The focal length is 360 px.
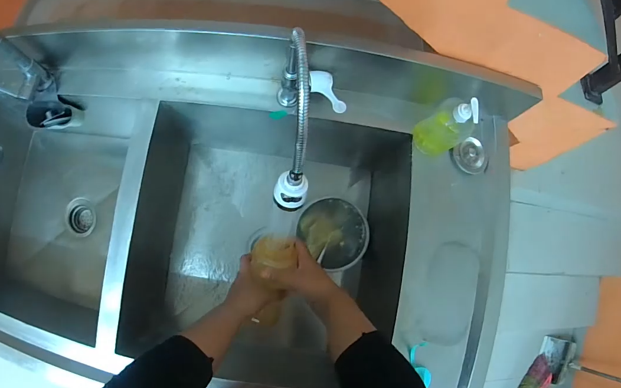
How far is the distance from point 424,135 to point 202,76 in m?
0.441

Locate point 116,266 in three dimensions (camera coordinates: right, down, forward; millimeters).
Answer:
(-349, 137, 582)

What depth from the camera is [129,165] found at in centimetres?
61.6

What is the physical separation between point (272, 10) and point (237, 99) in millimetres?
1260

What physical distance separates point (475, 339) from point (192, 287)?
0.686 metres

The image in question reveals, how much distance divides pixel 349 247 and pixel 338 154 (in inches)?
10.20

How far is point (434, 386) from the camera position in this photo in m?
0.612

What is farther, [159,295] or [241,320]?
[159,295]

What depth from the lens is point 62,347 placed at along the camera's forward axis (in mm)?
536

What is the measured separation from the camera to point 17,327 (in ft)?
1.738

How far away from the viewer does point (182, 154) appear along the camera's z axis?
0.895 meters

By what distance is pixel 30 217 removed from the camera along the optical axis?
855 mm

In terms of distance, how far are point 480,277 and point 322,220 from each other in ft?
1.363

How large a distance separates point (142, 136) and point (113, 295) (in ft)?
1.013

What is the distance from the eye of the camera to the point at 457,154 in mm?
690

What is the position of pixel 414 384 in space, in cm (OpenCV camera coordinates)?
(15.8, 26.5, 44.6)

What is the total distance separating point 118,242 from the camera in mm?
586

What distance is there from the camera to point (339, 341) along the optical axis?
0.516 m

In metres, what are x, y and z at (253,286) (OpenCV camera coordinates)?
(-0.098, 0.166, 0.628)
